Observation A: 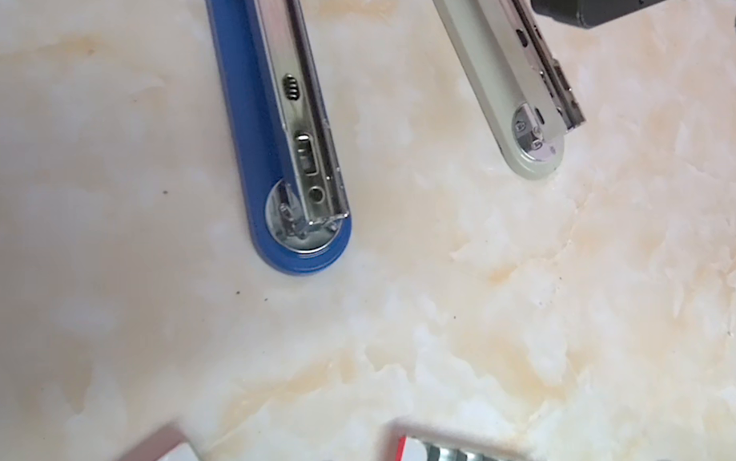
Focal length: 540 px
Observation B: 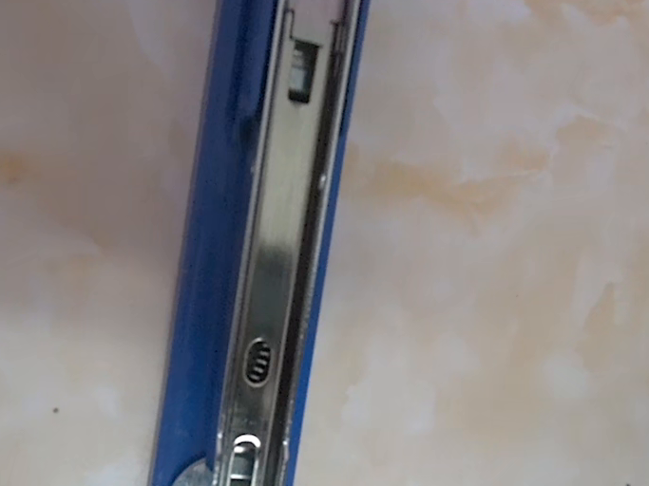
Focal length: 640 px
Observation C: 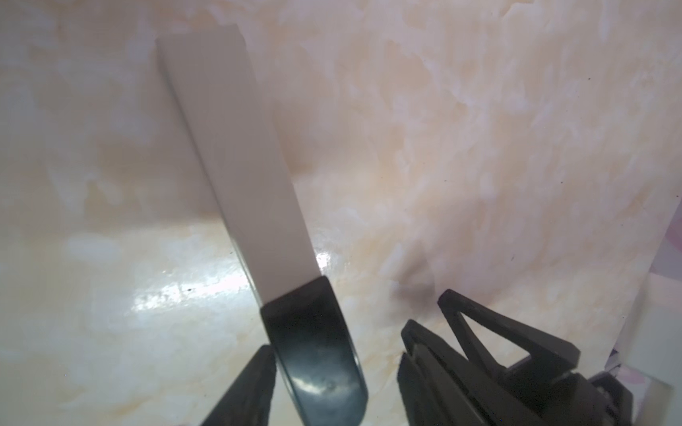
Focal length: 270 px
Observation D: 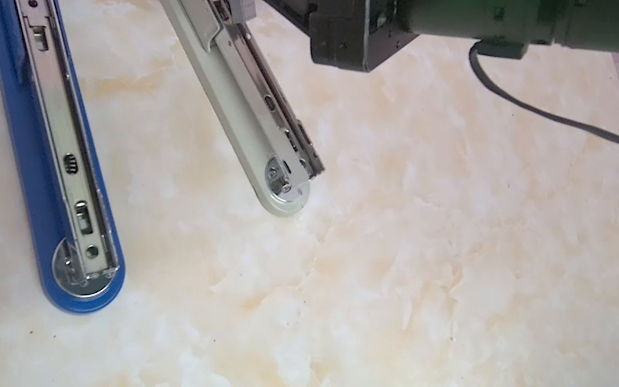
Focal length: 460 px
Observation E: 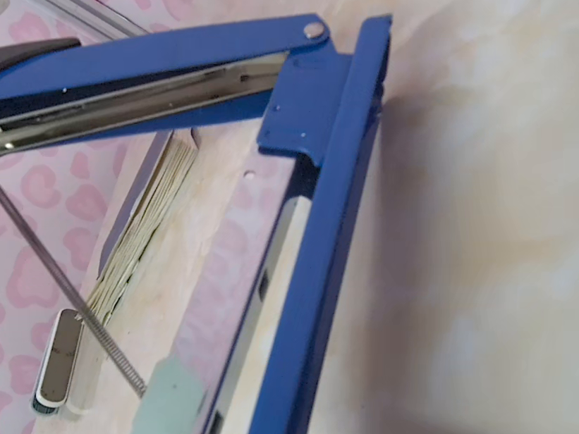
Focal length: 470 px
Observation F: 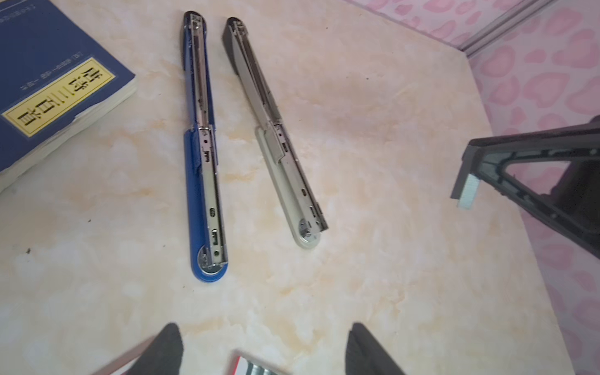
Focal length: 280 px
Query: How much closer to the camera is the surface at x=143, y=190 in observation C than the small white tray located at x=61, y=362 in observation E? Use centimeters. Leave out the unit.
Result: 33.7
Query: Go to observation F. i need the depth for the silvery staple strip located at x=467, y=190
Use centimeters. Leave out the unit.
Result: 19.3
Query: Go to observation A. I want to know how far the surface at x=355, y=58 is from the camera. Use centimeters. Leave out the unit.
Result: 24.1
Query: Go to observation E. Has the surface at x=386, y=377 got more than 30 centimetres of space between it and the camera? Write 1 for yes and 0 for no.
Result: 0
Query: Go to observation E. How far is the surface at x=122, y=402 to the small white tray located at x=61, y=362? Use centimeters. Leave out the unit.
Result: 20.4
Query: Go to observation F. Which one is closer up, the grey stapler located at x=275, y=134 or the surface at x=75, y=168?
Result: surface at x=75, y=168
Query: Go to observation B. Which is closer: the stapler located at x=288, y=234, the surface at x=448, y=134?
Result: stapler located at x=288, y=234
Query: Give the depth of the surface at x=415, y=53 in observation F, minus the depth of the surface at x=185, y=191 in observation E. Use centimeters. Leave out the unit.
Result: 29.1
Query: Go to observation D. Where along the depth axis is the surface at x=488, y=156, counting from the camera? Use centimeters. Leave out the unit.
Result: 43.0
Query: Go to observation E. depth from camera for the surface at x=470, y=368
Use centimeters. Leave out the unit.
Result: 10.7
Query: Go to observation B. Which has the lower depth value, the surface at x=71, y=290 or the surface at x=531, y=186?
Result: surface at x=71, y=290
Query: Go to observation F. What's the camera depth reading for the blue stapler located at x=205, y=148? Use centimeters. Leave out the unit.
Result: 27.8
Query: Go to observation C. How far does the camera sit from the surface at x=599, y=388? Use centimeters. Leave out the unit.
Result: 15.5
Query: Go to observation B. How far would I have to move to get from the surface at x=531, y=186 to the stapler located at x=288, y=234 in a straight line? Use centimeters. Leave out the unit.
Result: 7.5
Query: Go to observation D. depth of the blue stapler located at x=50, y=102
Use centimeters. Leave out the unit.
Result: 19.4
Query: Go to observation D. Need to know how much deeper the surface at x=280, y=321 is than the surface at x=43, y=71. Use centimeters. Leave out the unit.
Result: 7.5
